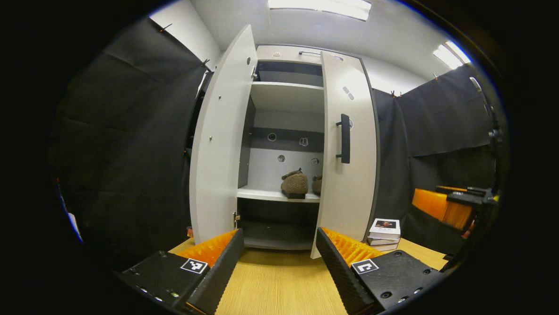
range the spot at pixel (187, 198) to the cabinet located at (287, 93) (cm) = 96
range the spot at pixel (356, 144) to the spot at pixel (240, 58) (cm) = 42
range the spot at pixel (303, 98) to the spot at pixel (179, 153) (cm) = 83
